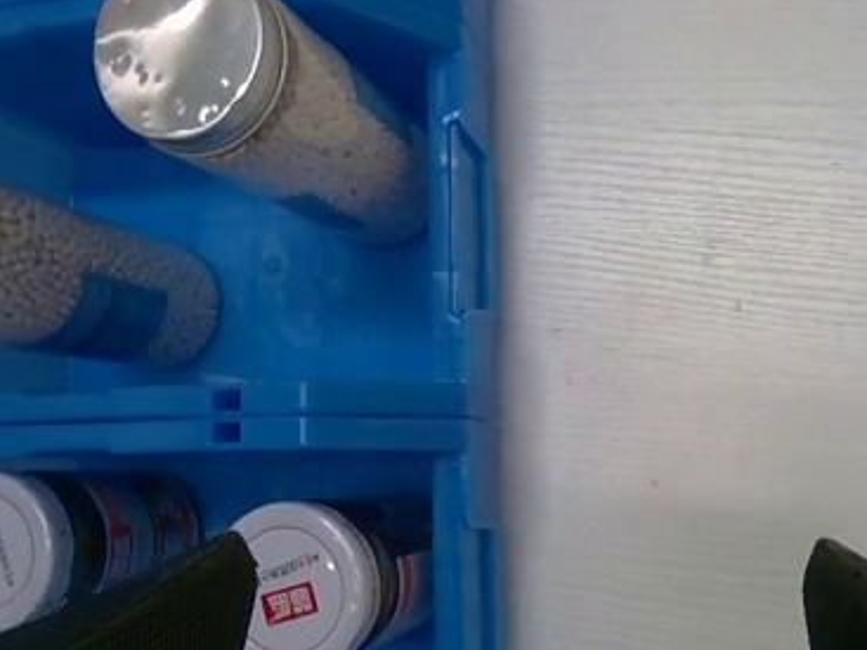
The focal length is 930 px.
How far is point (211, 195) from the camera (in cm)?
43.6
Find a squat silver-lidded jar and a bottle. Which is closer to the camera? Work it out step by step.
Squat silver-lidded jar: at (211, 69), depth: about 26.6 cm
Bottle: at (346, 573), depth: about 31.4 cm
Depths: 26.6 < 31.4
Closer to the camera: squat silver-lidded jar
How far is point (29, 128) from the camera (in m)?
0.413
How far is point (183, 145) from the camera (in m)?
0.274
